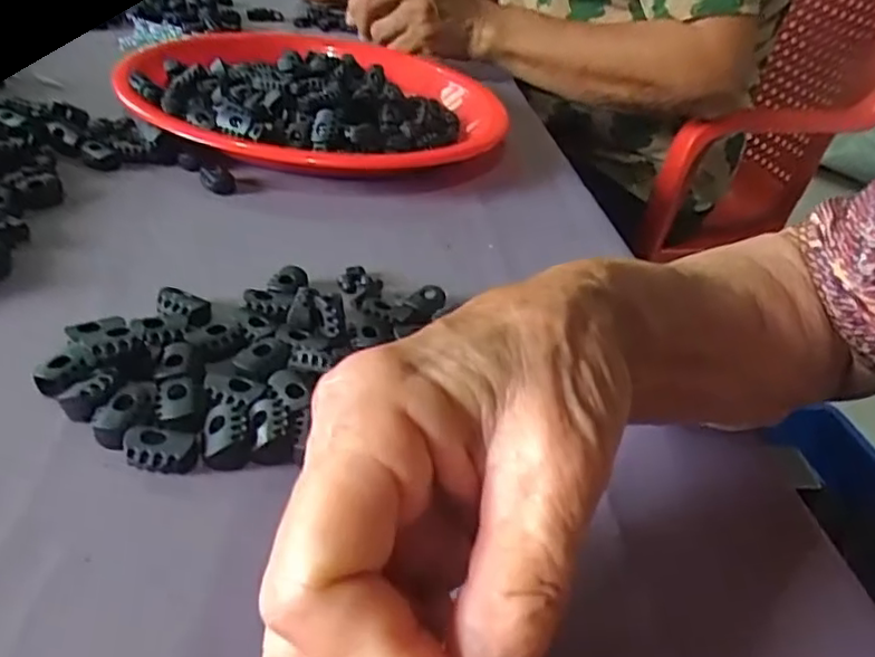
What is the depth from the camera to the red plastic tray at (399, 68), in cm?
49.5
